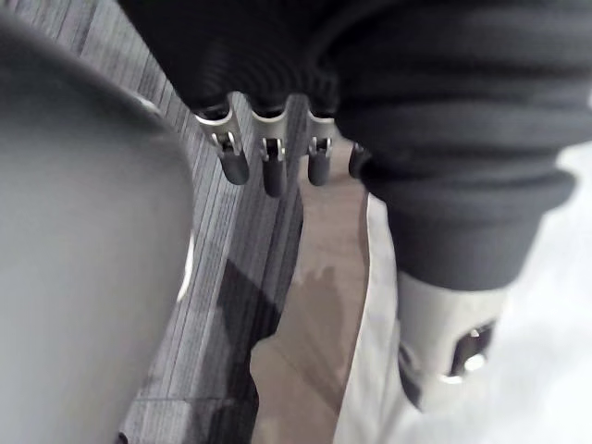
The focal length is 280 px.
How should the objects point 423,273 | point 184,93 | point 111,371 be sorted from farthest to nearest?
point 111,371 > point 184,93 > point 423,273

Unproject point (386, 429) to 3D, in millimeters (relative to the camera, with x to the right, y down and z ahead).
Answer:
(55, 134, 188)

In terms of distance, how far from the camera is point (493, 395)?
0.141 meters

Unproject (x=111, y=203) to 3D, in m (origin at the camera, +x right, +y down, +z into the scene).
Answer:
(-0.075, -0.010, 0.108)

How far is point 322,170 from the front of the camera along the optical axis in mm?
156

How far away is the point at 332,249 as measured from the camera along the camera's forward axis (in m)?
0.321

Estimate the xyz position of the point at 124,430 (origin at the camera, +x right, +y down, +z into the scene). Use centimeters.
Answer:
(-32.7, 36.3, 50.3)

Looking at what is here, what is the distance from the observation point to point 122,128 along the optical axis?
4.89 inches

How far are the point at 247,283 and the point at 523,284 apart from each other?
0.541 m

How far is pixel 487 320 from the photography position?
0.221 ft

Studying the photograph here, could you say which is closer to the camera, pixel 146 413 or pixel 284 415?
pixel 284 415

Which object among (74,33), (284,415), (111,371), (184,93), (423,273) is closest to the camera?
(423,273)

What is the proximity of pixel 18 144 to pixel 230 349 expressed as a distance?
1.936 ft

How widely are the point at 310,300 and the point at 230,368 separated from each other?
38.0cm

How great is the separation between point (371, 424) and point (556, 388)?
123 mm

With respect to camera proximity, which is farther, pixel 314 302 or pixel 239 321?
pixel 239 321

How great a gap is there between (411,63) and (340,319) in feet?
0.847

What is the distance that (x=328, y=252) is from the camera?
324 millimetres

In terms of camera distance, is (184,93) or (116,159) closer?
(184,93)

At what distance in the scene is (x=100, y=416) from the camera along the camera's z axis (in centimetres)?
10.9

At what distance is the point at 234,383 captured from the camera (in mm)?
601

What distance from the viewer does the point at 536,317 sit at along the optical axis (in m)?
0.138

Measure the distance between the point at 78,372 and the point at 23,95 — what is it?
9.7cm
